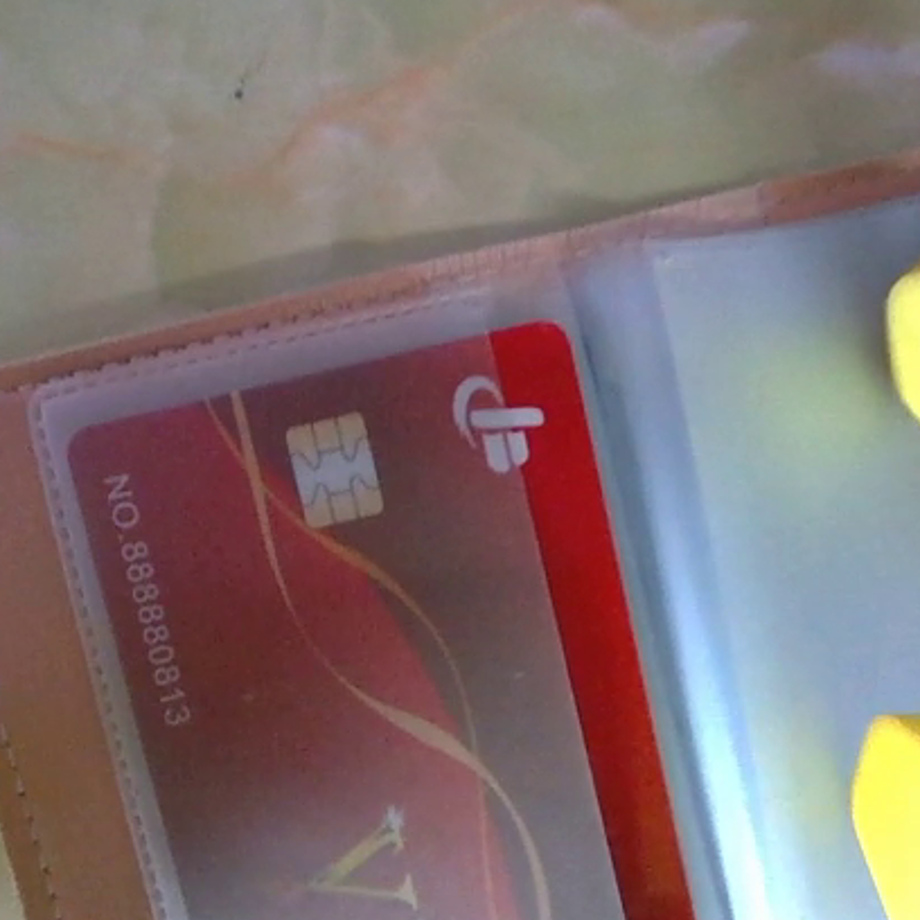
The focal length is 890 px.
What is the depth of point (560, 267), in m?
0.099
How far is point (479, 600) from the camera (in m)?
0.097
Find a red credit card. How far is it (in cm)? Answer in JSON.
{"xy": [361, 607], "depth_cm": 9.6}
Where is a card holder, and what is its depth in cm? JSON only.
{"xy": [821, 573], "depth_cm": 10.2}
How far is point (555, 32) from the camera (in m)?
0.105
